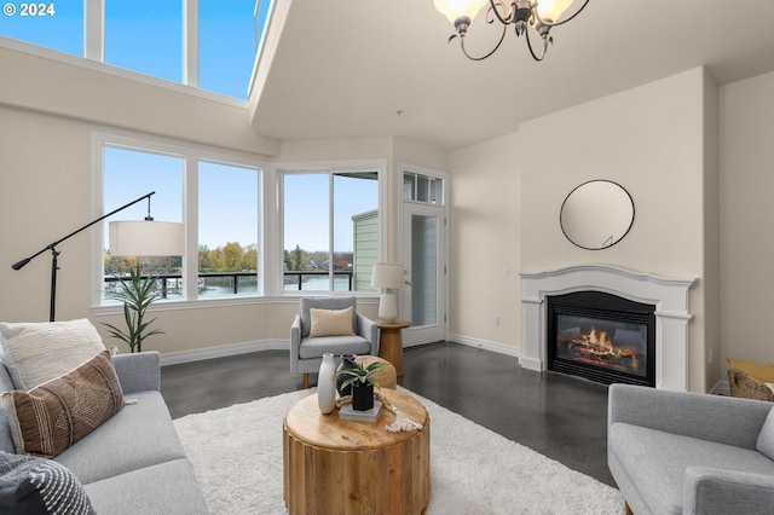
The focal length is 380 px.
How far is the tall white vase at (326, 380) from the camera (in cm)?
194.9
